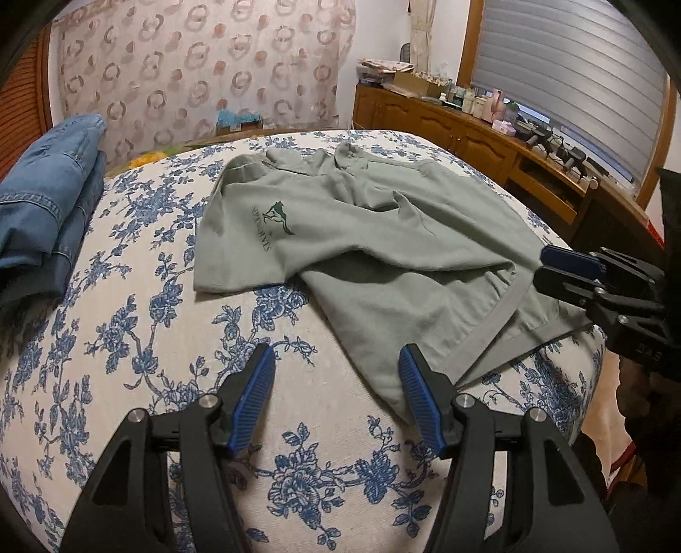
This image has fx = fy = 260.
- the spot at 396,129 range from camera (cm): 161.3
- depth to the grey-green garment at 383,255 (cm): 15.7
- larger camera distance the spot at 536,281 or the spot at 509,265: spot at 509,265
